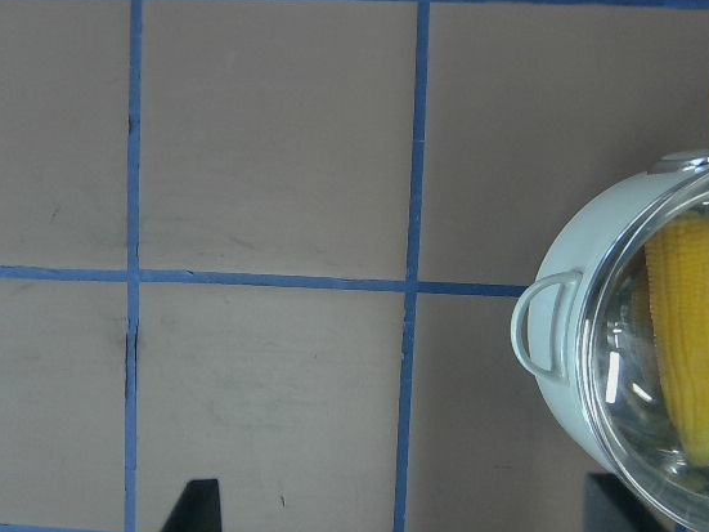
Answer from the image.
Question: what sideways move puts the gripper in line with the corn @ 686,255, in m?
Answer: About 0.211 m to the right, I think.

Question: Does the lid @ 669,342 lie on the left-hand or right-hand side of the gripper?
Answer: That's right.

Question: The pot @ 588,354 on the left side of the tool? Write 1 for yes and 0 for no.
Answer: 0

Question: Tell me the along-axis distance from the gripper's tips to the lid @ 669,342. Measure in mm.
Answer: Looks like 253 mm.

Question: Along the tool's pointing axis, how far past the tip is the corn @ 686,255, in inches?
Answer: Roughly 9.5 in.

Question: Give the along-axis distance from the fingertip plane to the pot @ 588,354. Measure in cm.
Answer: Approximately 20.2 cm.

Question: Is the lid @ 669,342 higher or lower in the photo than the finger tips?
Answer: The lid @ 669,342 is higher in the photo.

